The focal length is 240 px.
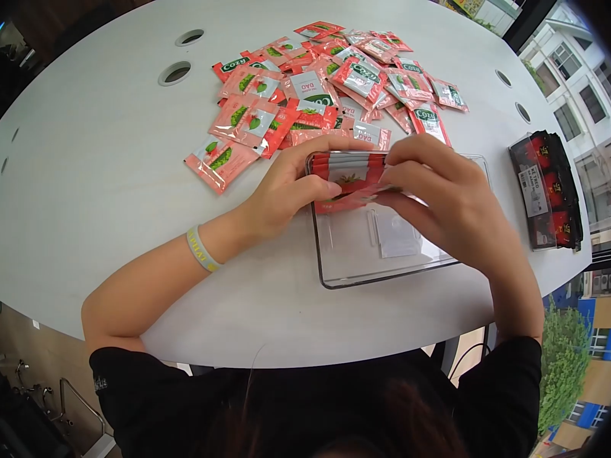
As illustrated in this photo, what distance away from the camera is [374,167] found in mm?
189

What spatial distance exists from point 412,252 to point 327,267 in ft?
0.346

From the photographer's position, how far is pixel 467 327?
0.245 meters

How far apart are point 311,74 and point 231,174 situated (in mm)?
176

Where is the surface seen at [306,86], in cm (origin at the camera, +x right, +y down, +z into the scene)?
(0.3, -18.8, 27.0)

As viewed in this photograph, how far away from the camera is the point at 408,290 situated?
0.789 feet

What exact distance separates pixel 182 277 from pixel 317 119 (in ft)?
0.777

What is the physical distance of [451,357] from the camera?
0.430 metres

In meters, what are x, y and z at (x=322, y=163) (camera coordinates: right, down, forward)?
(0.014, -0.053, 0.185)

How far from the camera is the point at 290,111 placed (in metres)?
0.268

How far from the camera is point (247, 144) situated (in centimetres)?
26.2

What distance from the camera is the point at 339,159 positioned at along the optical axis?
18.6 cm

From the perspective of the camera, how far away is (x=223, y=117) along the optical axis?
0.270 m

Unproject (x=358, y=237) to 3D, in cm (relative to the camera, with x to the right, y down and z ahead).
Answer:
(5.8, 0.9, 25.6)

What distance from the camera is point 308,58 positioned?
29.5 centimetres
